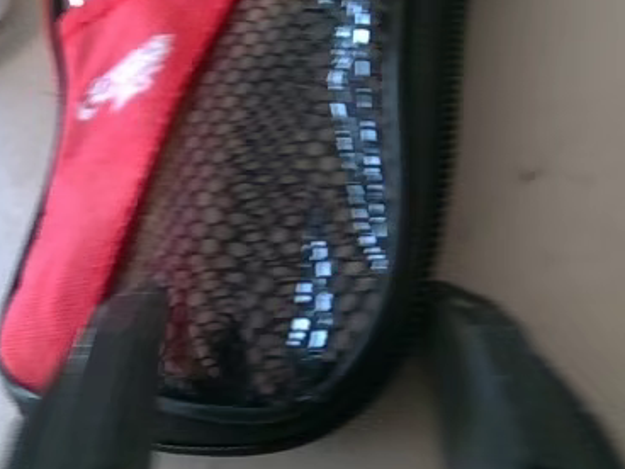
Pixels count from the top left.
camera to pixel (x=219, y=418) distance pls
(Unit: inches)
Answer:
4.8
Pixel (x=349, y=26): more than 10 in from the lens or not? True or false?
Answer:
false
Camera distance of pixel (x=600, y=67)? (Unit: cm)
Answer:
13.0
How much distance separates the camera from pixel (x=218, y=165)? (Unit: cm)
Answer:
14.1
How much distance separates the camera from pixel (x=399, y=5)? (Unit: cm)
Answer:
14.0
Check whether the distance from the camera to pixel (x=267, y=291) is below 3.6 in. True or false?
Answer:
false
